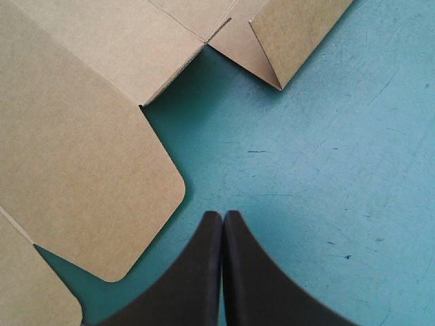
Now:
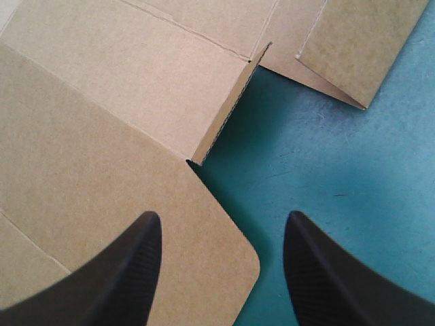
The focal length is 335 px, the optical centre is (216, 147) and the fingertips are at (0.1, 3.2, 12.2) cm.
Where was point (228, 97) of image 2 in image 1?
[183, 64]
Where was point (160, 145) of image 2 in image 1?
[117, 90]
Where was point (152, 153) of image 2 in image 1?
[108, 96]
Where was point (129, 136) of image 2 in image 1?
[89, 78]
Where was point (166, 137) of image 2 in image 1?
[125, 84]
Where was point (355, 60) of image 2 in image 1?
[282, 44]
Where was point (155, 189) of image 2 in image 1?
[104, 126]
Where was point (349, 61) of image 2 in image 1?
[278, 43]
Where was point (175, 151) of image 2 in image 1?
[130, 96]
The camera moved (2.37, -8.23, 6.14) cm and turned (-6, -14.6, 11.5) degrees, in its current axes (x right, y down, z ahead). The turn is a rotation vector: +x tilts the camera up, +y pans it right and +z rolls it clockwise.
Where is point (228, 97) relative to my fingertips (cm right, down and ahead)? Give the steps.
Match in image 1: (183, 64)
Lens distortion: small
Without the rotation = (183, 64) rotated by (6, 14.6, -11.5) degrees = (249, 25)
Parallax in y = 25 - 97 = -72 px
Pixels from centre = 25 - 147 = -122 px
Depth = (focal length · move down - pixels from centre · move ahead) / parallax = (335 · (-8.23) - (-122) · 6.14) / (-72) = (-2757.05 - (-749.08)) / (-72) = -2007.97 / (-72) = 27.9 cm
Right of the camera = (x - centre x) · depth / focal length = (228 - 216) · 27.9 / 335 = 1.0 cm
Down from the camera = (y - centre y) · depth / focal length = (97 - 147) · 27.9 / 335 = -4.2 cm
From the fingertips = (right, down, depth) - fingertips = (1.0, -4.2, 27.9) - (0.1, 3.2, 12.2) = (0.9, -7.4, 15.7) cm
Between the fingers? no
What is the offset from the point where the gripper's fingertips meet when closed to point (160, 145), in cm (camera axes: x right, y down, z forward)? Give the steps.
Match in image 1: (117, 90)
Lens distortion: small
Without the rotation = (117, 90) rotated by (6, 14.6, -11.5) degrees = (191, 69)
Parallax in y = 69 - 145 = -76 px
Pixels from centre = 69 - 147 = -78 px
Depth = (focal length · move down - pixels from centre · move ahead) / parallax = (335 · (-8.23) - (-78) · 6.14) / (-76) = (-2757.05 - (-478.92)) / (-76) = -2278.13 / (-76) = 30.0 cm
Right of the camera = (x - centre x) · depth / focal length = (160 - 216) · 30.0 / 335 = -5.0 cm
Down from the camera = (y - centre y) · depth / focal length = (145 - 147) · 30.0 / 335 = -0.2 cm
From the fingertips = (right, down, depth) - fingertips = (-5.0, -0.2, 30.0) - (0.1, 3.2, 12.2) = (-5.1, -3.4, 17.8) cm
Between the fingers? no
